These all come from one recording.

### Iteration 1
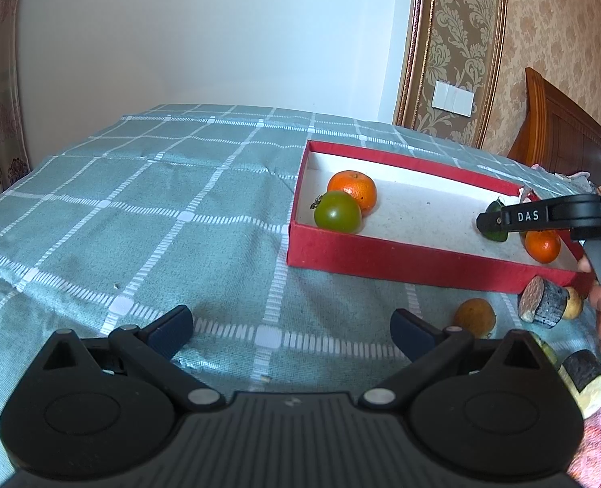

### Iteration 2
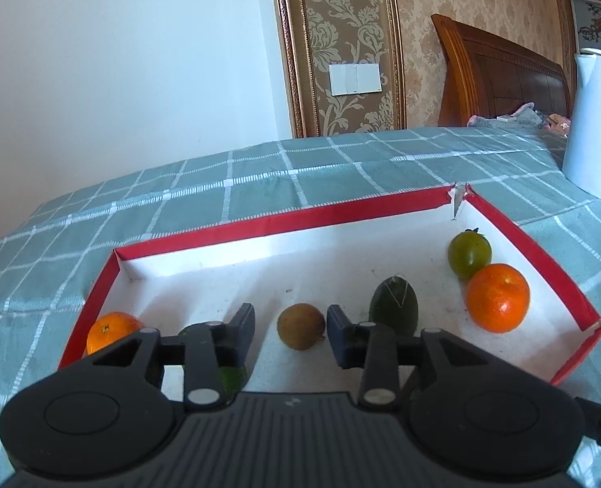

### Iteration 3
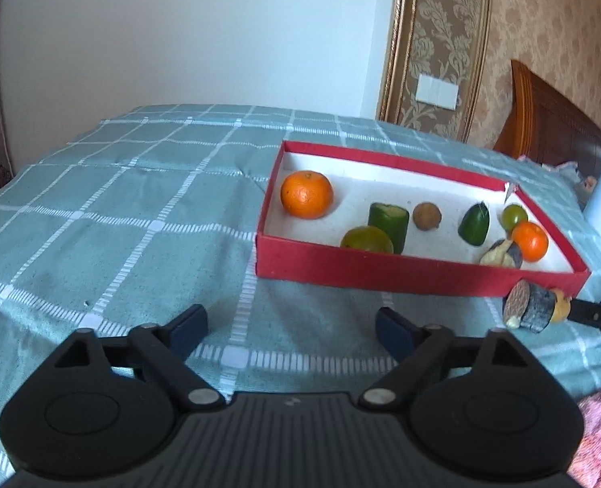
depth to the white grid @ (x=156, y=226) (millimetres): 222
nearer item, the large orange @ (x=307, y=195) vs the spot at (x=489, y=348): spot at (x=489, y=348)
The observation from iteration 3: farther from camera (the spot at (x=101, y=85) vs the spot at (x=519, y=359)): spot at (x=101, y=85)
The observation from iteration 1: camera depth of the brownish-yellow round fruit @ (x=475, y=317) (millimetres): 153
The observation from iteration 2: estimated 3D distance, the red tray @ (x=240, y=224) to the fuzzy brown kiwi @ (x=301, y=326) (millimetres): 108
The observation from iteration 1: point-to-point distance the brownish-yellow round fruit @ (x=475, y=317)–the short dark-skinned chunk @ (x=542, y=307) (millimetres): 67
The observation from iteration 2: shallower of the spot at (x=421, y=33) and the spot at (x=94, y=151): spot at (x=94, y=151)
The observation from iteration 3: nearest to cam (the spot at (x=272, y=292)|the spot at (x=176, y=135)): spot at (x=272, y=292)
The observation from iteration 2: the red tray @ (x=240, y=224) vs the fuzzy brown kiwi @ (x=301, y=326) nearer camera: fuzzy brown kiwi
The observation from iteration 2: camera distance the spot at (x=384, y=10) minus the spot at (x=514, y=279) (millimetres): 525
